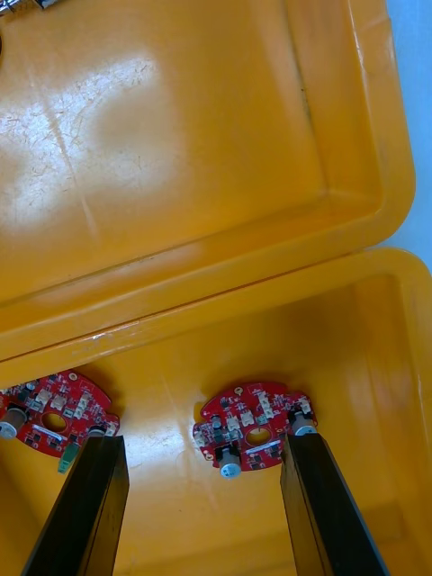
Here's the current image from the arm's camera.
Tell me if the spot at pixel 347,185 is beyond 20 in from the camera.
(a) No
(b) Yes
(a) No
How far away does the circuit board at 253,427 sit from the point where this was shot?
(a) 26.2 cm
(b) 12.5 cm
(a) 26.2 cm
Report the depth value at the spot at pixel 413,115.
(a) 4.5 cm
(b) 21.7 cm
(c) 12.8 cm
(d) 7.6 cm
(b) 21.7 cm
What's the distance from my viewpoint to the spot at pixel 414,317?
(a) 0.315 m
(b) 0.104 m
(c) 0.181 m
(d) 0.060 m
(c) 0.181 m
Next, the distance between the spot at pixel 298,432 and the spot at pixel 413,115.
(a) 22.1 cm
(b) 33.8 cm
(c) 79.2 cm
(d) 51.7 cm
(a) 22.1 cm
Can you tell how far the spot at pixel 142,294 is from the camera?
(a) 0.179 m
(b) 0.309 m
(a) 0.179 m
